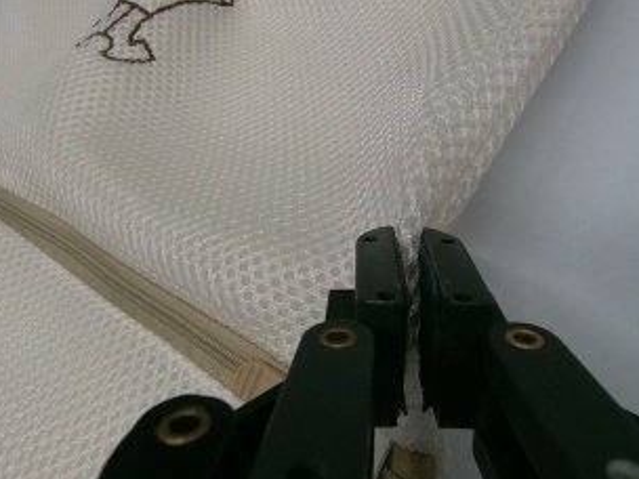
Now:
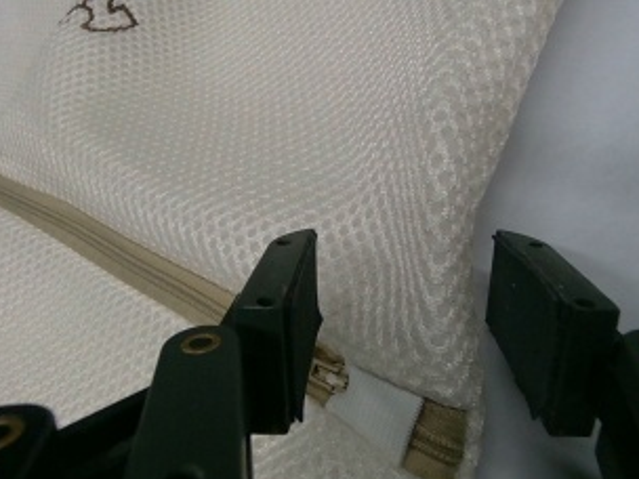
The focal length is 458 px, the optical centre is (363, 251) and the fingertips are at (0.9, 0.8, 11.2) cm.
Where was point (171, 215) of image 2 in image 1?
[165, 242]
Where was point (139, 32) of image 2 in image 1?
[155, 67]
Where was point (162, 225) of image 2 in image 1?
[156, 252]
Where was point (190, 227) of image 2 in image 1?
[183, 256]
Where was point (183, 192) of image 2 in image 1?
[180, 221]
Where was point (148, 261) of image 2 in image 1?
[138, 285]
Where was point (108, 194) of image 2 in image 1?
[104, 216]
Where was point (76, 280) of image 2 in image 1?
[64, 298]
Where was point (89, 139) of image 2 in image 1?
[92, 162]
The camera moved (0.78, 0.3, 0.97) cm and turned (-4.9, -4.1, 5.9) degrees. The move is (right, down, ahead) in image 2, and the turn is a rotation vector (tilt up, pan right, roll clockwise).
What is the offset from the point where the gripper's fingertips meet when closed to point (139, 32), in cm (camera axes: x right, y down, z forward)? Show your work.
In image 1: (155, 67)
Lens distortion: small
Without the rotation = (155, 67) rotated by (4.9, 4.1, -5.9) degrees = (167, 48)
Shift in x = 167 - 139 = 28 px
Pixels from centre = 167 - 363 = -196 px
Depth = (focal length * move right - pixels from centre * move ahead) / shift = (458 * 0.78 - (-196) * 0.97) / 28 = (357.24 - (-190.12)) / 28 = 547.36 / 28 = 19.5 cm
Right of the camera = (x - centre x) * depth / focal length = (139 - 363) * 19.5 / 458 = -9.5 cm
Down from the camera = (y - centre y) * depth / focal length = (32 - 251) * 19.5 / 458 = -9.3 cm
Offset = (right, down, depth) - fingertips = (-9.5, -9.3, 19.5) - (0.9, 0.8, 11.2) = (-10.4, -10.1, 8.3) cm
Is that point where the fingertips would close? no
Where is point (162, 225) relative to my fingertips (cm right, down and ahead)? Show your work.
In image 1: (156, 252)
Lens distortion: small
Without the rotation = (156, 252) rotated by (4.9, 4.1, -5.9) degrees = (193, 232)
Shift in x = 193 - 162 = 31 px
Pixels from centre = 193 - 363 = -170 px
Depth = (focal length * move right - pixels from centre * move ahead) / shift = (458 * 0.78 - (-170) * 0.97) / 31 = (357.24 - (-164.9)) / 31 = 522.14 / 31 = 16.8 cm
Right of the camera = (x - centre x) * depth / focal length = (162 - 363) * 16.8 / 458 = -7.4 cm
Down from the camera = (y - centre y) * depth / focal length = (225 - 251) * 16.8 / 458 = -1.0 cm
Offset = (right, down, depth) - fingertips = (-7.4, -1.0, 16.8) - (0.9, 0.8, 11.2) = (-8.3, -1.8, 5.6) cm
Is that point where the fingertips would close? no
